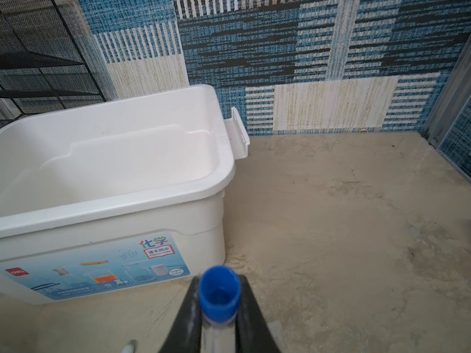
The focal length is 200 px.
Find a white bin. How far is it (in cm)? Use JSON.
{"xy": [79, 206], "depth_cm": 15.4}
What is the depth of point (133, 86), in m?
0.545
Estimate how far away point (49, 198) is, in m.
0.342
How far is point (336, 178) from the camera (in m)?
0.379
